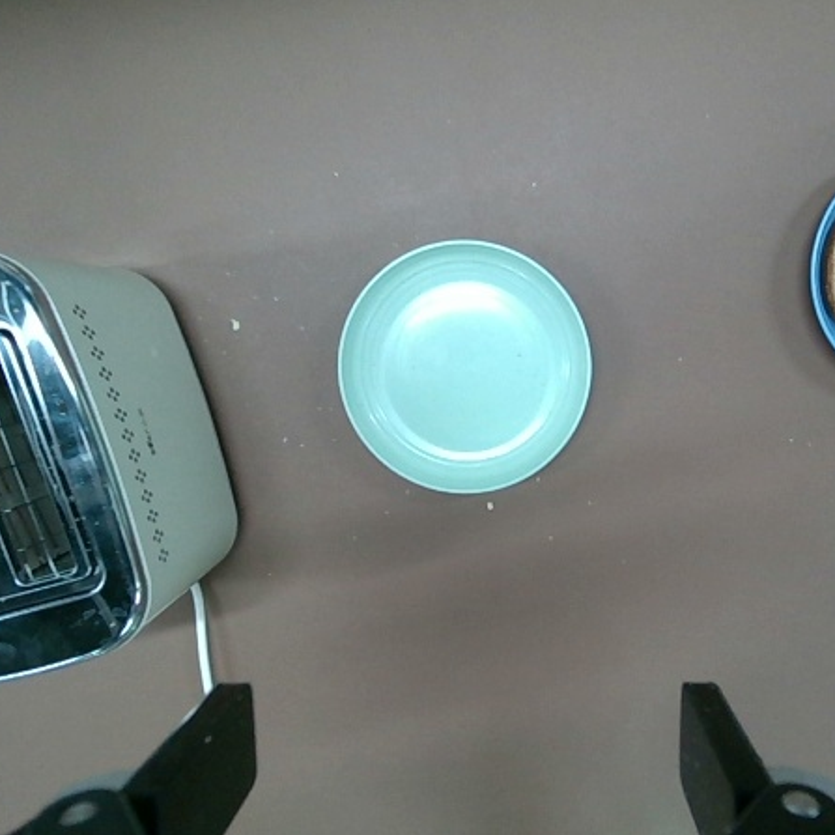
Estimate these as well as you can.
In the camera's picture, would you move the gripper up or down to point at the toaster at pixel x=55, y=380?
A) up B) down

A) up

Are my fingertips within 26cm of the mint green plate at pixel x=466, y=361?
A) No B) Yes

A) No

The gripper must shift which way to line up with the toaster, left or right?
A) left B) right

A) left

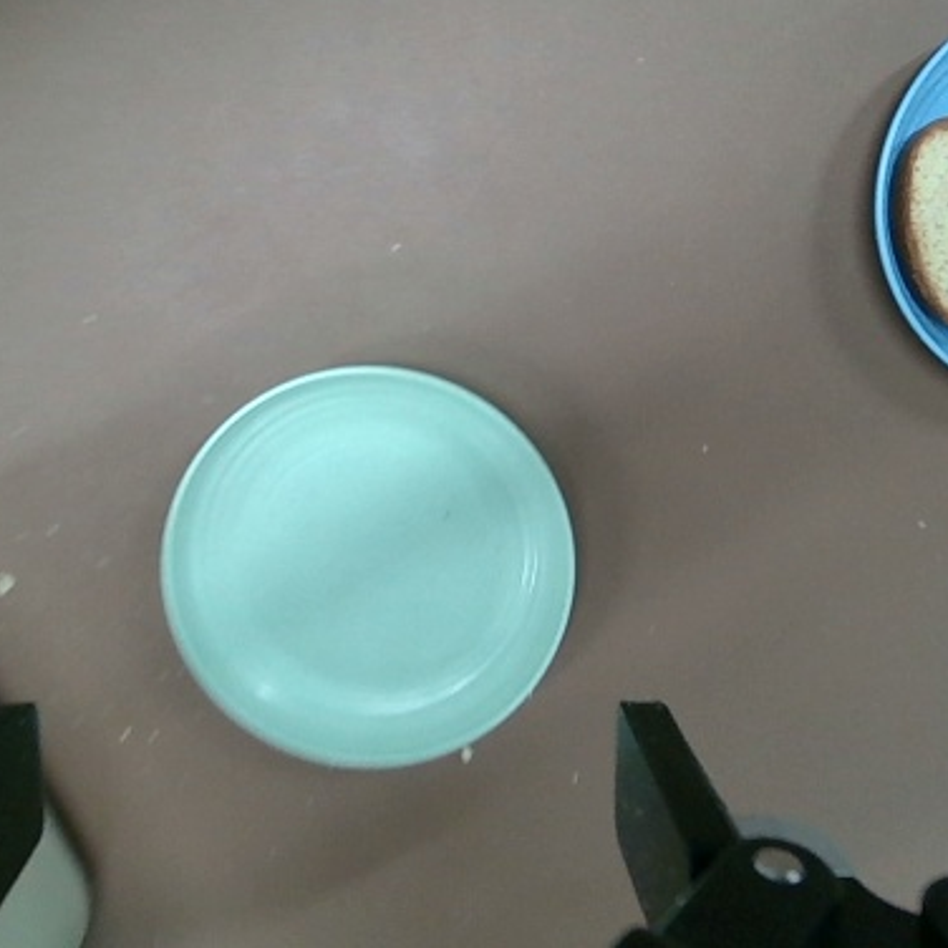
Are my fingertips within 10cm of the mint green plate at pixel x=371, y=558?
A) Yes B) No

B) No

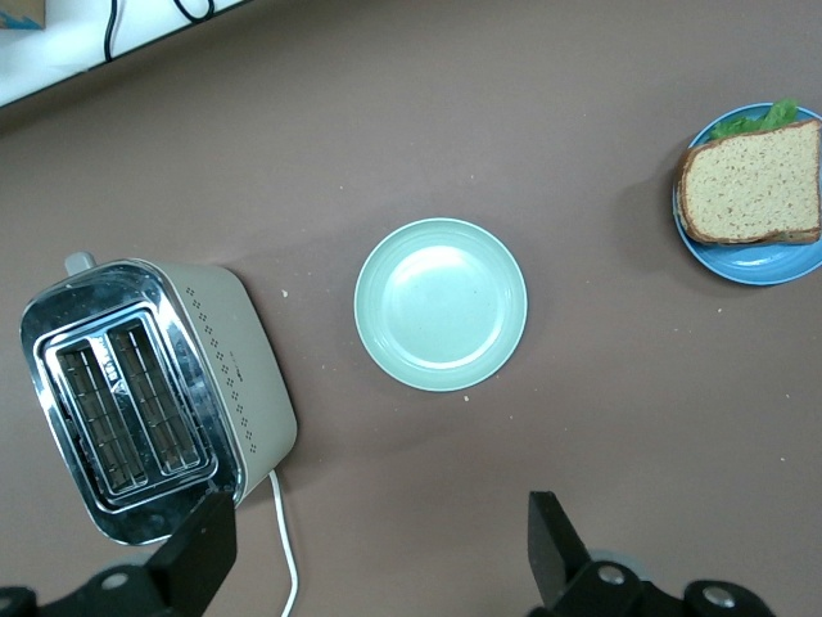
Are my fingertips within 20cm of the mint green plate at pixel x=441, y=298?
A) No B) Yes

A) No

